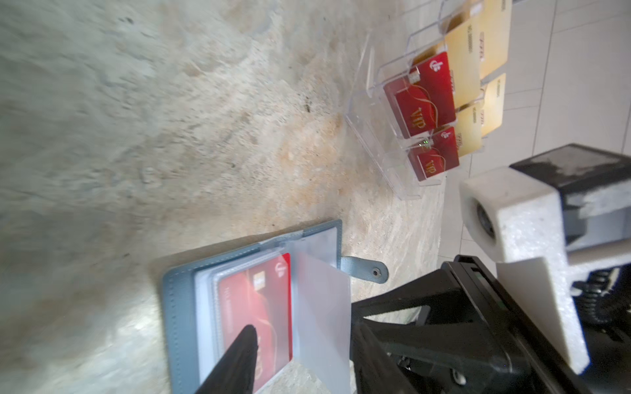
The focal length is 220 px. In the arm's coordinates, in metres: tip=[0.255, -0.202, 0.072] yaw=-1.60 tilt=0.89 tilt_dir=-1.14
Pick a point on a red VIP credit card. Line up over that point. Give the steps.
Red VIP credit card: pixel (421, 101)
Spot straight below the gripper: (232, 294)
Offset right in the picture ≈ 0.193 m
Offset up in the picture ≈ 0.138 m
Picture right, in the arm's axes = (cos(yaw), sin(yaw)) = (cos(-1.60), sin(-1.60)) = (-0.029, -1.000)
Picture up, in the arm's axes = (-sin(yaw), cos(yaw)) = (1.000, -0.029)
Move = offset right × picture right + offset up × picture up = 0.193 × (-0.029, -1.000) + 0.138 × (1.000, -0.029) = (0.132, -0.197) m
Goal = tip + move = (0.255, -0.202) + (0.132, -0.197) = (0.387, -0.399) m
Length of the move = √(0.132² + (-0.197)²) = 0.237 m
Already lined up (within 0.02 m)? 0.237 ≥ 0.02, so no
